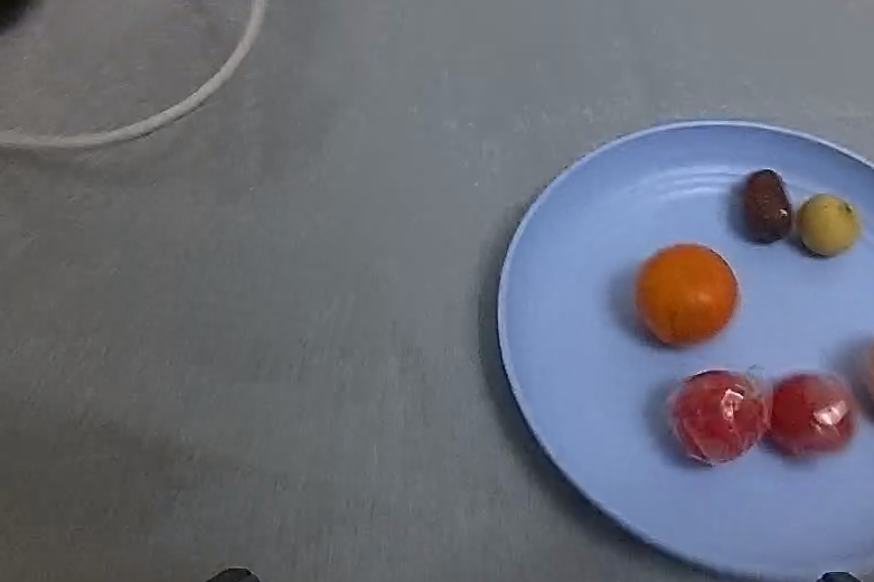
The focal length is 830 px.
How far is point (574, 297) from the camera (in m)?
0.315
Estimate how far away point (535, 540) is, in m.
0.270
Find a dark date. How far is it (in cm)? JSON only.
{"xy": [764, 205], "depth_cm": 32.9}
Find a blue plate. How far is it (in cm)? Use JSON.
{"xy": [569, 259], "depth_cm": 32.1}
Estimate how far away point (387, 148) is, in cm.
34.1
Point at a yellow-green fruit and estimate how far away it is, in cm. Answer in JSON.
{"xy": [828, 222], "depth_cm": 32.3}
